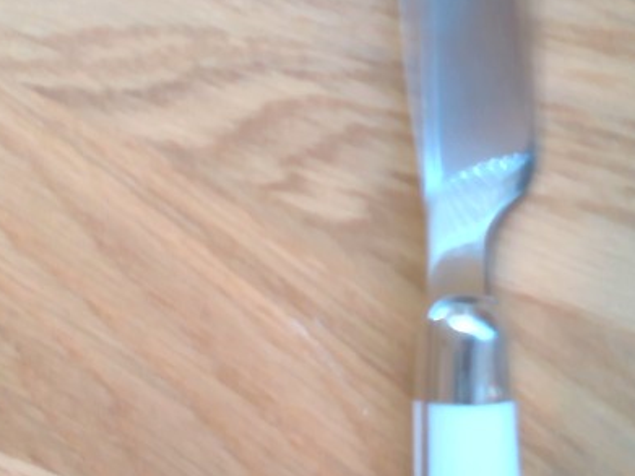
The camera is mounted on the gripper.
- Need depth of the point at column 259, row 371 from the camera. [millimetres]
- 152 mm
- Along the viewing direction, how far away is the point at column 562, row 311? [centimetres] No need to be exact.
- 16 cm
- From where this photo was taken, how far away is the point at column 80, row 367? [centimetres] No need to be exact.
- 15 cm
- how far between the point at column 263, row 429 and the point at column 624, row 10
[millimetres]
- 85 mm
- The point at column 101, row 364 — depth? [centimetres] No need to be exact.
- 15 cm
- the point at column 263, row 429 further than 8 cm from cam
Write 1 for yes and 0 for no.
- 1
